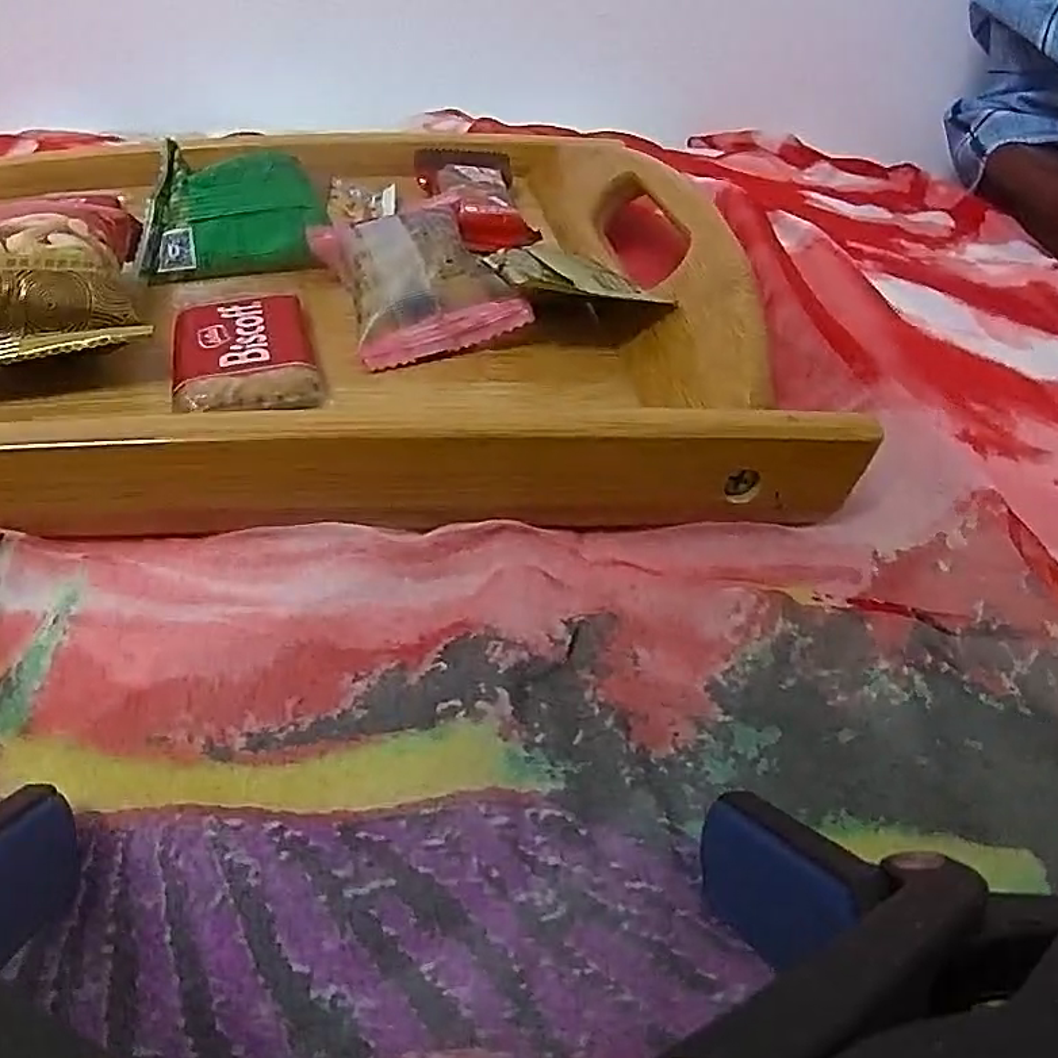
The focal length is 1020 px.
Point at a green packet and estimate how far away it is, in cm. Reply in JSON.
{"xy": [242, 217], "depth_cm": 30.0}
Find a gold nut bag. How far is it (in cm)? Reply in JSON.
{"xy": [33, 284], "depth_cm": 23.5}
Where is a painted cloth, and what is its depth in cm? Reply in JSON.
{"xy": [540, 670], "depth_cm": 18.0}
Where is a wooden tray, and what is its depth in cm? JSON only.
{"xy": [161, 480], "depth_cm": 19.8}
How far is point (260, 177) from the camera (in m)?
0.300
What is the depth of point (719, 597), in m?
0.192
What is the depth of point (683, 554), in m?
0.204
